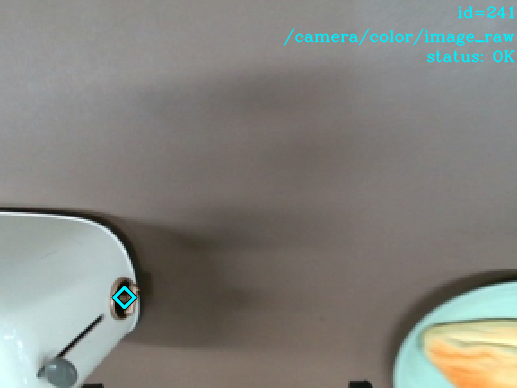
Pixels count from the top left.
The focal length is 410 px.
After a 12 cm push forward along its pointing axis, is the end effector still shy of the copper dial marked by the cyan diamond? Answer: yes
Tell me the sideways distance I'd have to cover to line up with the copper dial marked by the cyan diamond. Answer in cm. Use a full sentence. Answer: The arm's lateral step to align the jaws with the copper dial marked by the cyan diamond is 11.2 cm left.
